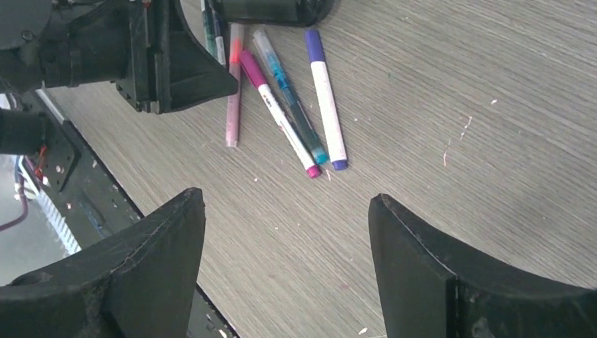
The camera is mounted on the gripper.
So how far is the spot at (391,151) from the spot at (534,65), in centimetres? Roughly is fine. Reply in plain English.
Around 11 cm, point to point.
So how far is the spot at (540,196) from the spot at (84,25), in centimetres? Roughly is fine. Reply in plain English.
Around 31 cm, point to point.
So how far is the spot at (558,108) from the spot at (322,144), in centimetres? Roughly is fine. Reply in plain English.
Around 17 cm, point to point.
What's the distance from my viewpoint to the spot at (322,144), in centimetres? Roughly is fine. Reply in plain English.
36 cm or so.
What's the front-to-back distance from the spot at (540,196) to the spot at (391,151), relative to the camera, in centimetres? Roughly is fine. Reply in plain English.
The spot at (391,151) is farther by 6 cm.
what depth is the spot at (538,99) at
Measure in centimetres. Roughly is fine. Reply in plain English.
28 cm.
